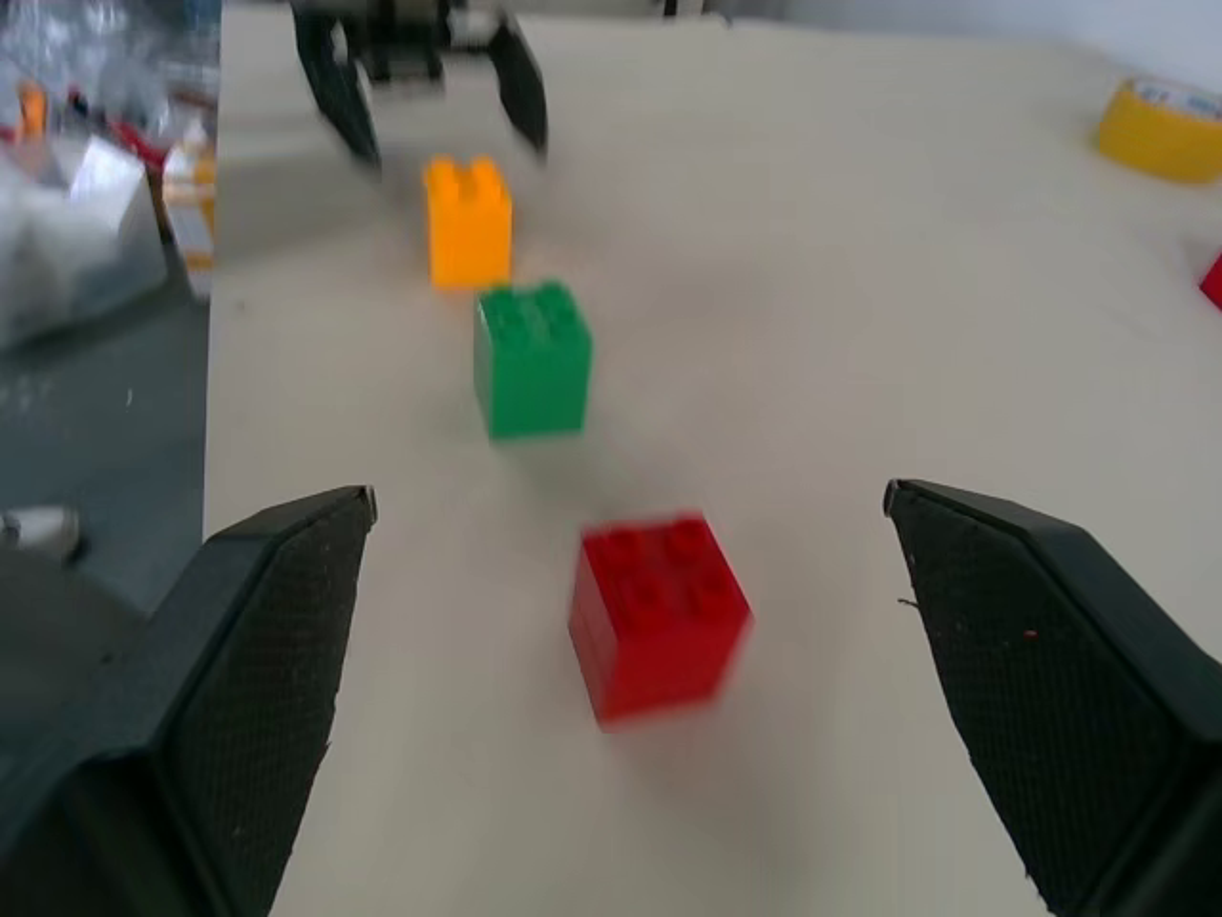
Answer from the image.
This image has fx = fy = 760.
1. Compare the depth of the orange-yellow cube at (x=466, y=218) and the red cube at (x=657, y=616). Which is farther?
The orange-yellow cube is deeper.
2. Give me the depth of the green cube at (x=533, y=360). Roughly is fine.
Its depth is about 22 cm.
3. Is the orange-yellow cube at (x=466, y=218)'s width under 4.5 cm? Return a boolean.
True
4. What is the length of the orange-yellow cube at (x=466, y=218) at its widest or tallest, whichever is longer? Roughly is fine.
It's 5 cm long.
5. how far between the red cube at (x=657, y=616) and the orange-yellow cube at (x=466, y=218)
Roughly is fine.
It comes to 19 cm.
